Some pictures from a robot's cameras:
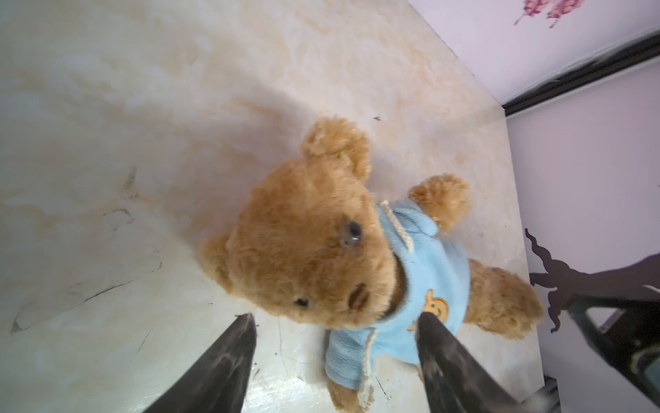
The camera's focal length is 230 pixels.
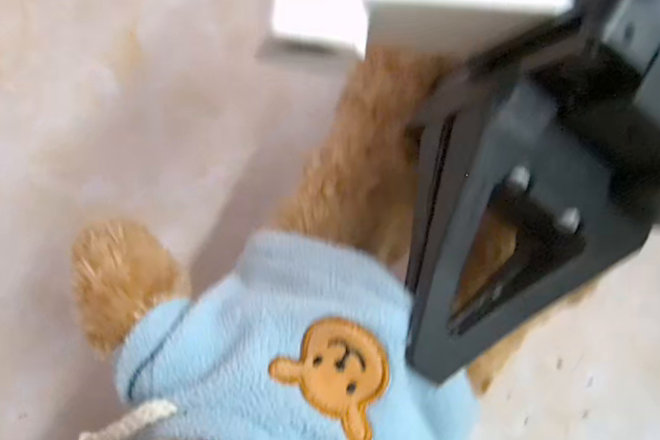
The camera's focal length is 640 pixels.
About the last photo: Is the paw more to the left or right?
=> left
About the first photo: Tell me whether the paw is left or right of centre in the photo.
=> right
